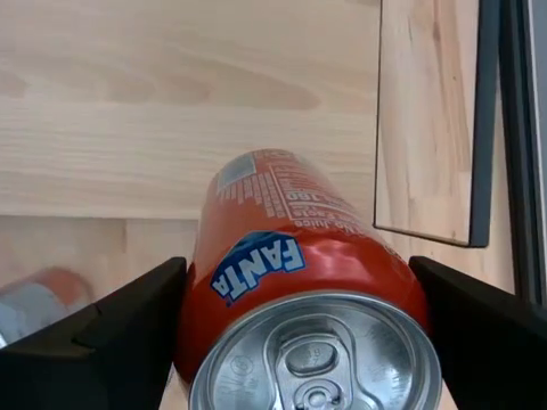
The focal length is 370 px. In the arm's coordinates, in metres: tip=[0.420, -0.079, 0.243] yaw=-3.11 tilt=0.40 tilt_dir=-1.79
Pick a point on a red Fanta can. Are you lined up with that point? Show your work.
Red Fanta can: pixel (299, 284)
Going straight down, the gripper lands at: (304, 269)
Gap right in the image ≈ -0.009 m
Gap up in the image ≈ 0.002 m
Image right, in the arm's axes = (cos(yaw), sin(yaw)) = (cos(-3.11), sin(-3.11)) = (-1.000, -0.032)
Image up, in the arm's axes = (-sin(yaw), cos(yaw)) = (0.032, -1.000)
Move = gap right × image right + gap up × image up = -0.009 × (-1.000, -0.032) + 0.002 × (0.032, -1.000) = (0.009, -0.002) m
Goal = tip + move = (0.420, -0.079) + (0.009, -0.002) = (0.429, -0.081) m
Length of the move = √(0.009² + (-0.002)²) = 0.009 m
Lined up (within 0.02 m)? 0.009 < 0.02, so yes
